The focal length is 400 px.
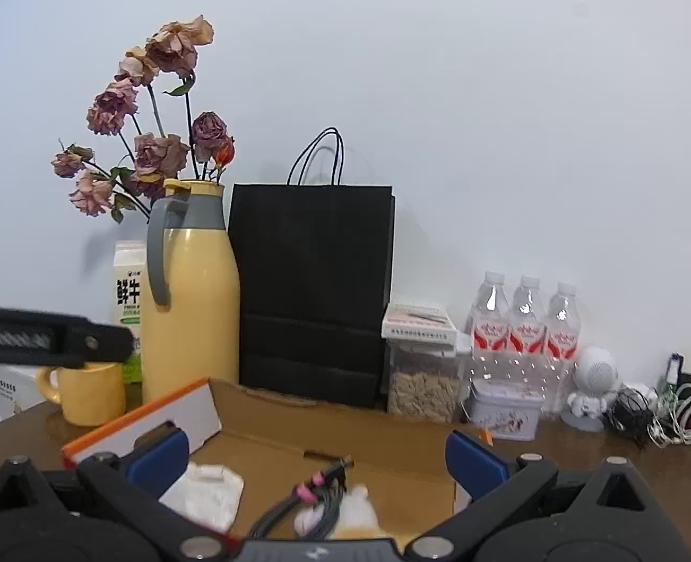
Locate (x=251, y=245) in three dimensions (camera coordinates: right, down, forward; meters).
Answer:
(-0.142, -0.056, 0.589)

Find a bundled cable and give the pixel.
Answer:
(302,497)

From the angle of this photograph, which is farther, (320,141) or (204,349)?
(320,141)

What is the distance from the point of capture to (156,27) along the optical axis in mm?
712

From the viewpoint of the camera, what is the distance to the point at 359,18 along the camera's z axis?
24.97 inches

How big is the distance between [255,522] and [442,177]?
567mm

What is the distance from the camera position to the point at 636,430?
1.605ft

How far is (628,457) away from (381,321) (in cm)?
43.3

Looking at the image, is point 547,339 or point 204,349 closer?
point 204,349

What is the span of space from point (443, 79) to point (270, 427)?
616 mm

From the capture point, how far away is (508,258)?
2.025 feet

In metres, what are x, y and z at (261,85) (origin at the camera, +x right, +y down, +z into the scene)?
(-0.151, -0.379, 0.677)

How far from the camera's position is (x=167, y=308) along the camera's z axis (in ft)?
1.45

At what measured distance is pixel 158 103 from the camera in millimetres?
719

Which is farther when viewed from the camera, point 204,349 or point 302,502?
point 204,349

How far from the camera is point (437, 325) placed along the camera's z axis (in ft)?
1.65

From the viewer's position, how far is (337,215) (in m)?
0.55

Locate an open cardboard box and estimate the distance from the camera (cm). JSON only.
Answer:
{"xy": [318, 433], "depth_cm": 41.2}

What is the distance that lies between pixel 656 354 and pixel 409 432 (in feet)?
1.82
